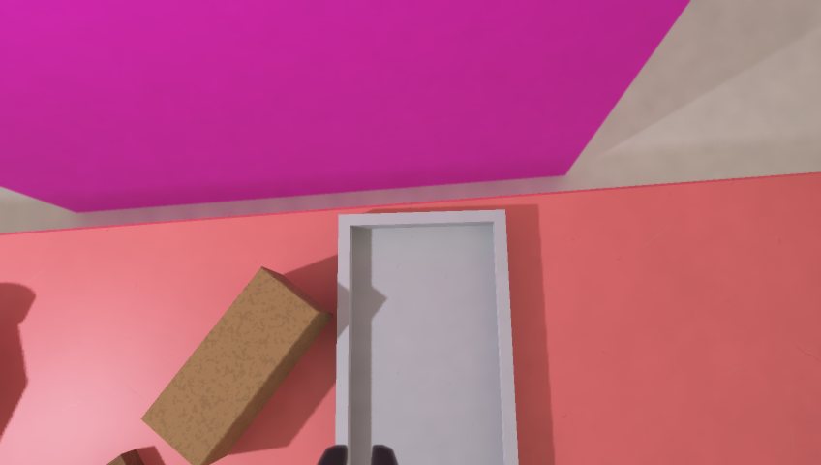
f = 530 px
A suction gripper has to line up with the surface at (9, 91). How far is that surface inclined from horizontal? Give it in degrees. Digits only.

90

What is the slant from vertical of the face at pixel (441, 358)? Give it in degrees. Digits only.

90

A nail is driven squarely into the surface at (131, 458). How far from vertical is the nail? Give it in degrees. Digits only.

90

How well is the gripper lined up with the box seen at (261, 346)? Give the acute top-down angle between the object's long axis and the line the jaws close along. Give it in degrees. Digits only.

53

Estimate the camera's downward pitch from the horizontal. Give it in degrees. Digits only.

78

